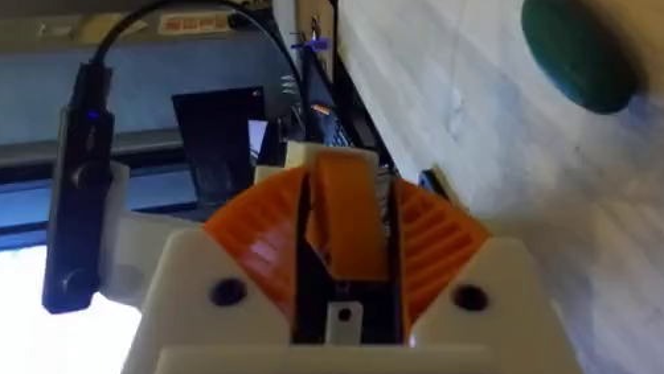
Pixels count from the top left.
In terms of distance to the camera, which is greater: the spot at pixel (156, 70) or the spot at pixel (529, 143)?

the spot at pixel (156, 70)

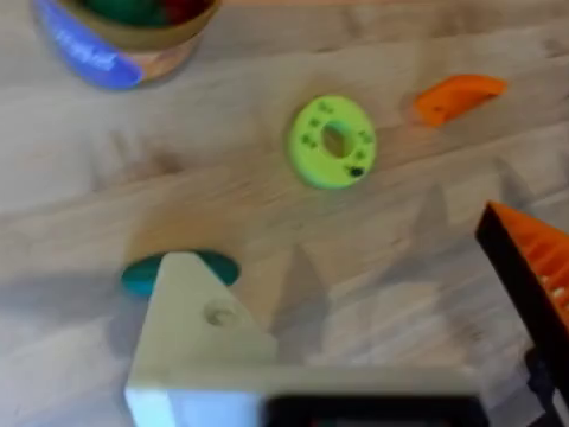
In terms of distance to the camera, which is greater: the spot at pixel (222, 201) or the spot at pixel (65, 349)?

the spot at pixel (222, 201)

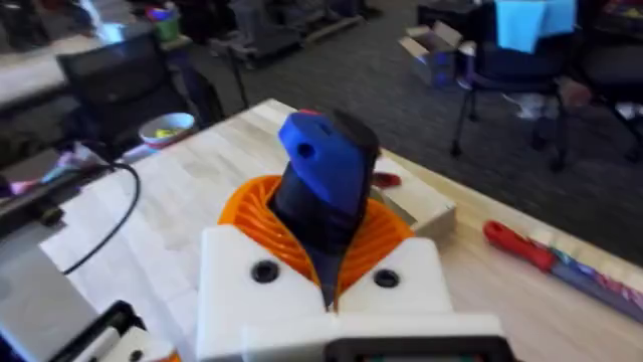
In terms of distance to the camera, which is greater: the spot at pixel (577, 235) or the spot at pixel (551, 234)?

the spot at pixel (577, 235)

